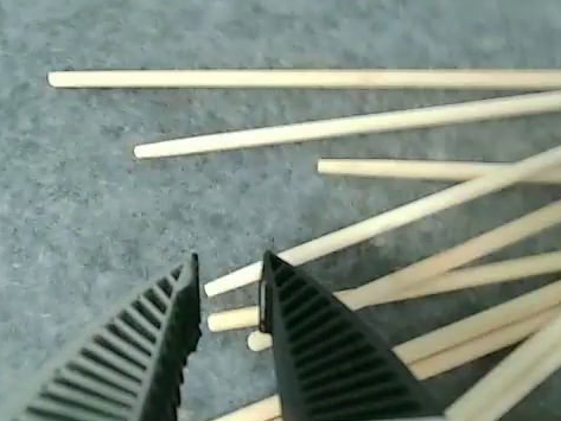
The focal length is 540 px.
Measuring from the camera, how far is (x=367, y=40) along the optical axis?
0.581ft

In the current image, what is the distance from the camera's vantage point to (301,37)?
17.9cm

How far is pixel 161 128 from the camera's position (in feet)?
0.572

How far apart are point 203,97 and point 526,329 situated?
0.116 m

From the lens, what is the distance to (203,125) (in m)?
0.174

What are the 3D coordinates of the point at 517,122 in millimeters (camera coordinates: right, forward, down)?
(71, 167, -26)

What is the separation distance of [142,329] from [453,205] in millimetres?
98

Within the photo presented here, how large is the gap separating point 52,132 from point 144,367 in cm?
11.4

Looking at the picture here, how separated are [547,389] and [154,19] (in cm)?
16.4

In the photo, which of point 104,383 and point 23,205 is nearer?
point 104,383

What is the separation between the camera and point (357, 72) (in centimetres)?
17.2

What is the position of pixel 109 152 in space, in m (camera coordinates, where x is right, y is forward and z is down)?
(-0.056, 0.174, -0.019)

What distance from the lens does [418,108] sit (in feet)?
0.556

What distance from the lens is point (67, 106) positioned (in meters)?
0.179

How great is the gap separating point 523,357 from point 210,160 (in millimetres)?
103

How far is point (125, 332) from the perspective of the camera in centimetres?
9.8

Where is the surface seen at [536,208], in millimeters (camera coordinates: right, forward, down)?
(72, 159, -1)

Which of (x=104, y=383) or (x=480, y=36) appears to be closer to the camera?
(x=104, y=383)

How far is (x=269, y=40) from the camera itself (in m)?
0.179

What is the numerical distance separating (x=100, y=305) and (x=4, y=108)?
0.259ft

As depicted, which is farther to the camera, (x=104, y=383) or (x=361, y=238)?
(x=361, y=238)
